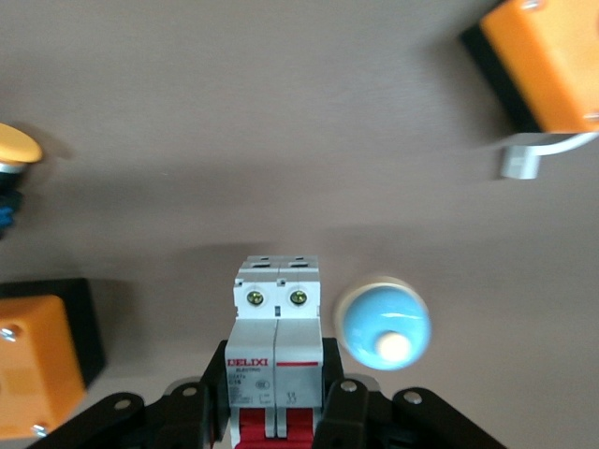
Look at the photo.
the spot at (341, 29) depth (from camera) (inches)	8.8
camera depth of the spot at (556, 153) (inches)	9.6
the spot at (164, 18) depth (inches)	8.7
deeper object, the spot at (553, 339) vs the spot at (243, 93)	spot at (553, 339)
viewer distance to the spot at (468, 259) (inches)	10.3
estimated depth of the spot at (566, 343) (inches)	11.0
